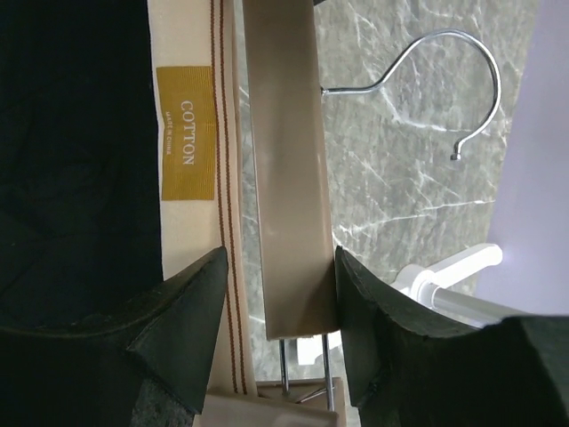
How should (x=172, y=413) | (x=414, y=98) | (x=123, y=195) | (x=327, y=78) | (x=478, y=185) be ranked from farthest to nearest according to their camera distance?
(x=478, y=185), (x=414, y=98), (x=327, y=78), (x=123, y=195), (x=172, y=413)

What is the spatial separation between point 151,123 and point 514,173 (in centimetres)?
52.1

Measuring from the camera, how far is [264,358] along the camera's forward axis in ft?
1.087

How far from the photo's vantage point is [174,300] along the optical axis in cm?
8.8

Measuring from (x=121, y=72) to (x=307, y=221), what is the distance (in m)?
0.169

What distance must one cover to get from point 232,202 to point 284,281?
1.68 inches

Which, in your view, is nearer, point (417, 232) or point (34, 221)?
point (34, 221)

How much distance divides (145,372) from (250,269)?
23.8 centimetres

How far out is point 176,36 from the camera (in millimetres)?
145

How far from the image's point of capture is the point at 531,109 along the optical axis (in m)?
0.515

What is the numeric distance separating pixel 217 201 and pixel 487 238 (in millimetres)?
524

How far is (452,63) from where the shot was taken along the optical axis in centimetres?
41.9

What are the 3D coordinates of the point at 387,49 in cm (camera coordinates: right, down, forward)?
(9.8, -16.5, 35.3)

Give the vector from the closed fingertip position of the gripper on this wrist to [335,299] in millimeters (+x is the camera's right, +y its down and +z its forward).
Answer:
(22, 15, -18)

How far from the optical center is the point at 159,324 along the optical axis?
75 mm

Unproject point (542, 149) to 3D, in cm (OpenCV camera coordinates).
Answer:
(36.5, -9.1, 50.1)

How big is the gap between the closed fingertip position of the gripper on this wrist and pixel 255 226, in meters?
0.154

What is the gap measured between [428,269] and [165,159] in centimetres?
39.6

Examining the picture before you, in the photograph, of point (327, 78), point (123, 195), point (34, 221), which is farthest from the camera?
point (327, 78)

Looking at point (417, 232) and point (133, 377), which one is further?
point (417, 232)

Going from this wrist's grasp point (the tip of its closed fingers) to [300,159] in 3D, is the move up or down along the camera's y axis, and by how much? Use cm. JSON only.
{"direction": "up", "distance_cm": 3.8}

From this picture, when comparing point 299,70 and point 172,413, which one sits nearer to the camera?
point 172,413

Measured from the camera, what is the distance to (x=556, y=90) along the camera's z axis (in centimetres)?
49.6

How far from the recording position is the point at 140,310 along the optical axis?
0.081 m

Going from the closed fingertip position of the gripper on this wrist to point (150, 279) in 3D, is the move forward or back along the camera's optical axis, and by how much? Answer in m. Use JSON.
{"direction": "forward", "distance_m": 0.104}

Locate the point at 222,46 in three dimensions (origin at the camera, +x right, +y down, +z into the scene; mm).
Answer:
(-29, -70, 147)

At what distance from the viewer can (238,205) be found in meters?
0.152
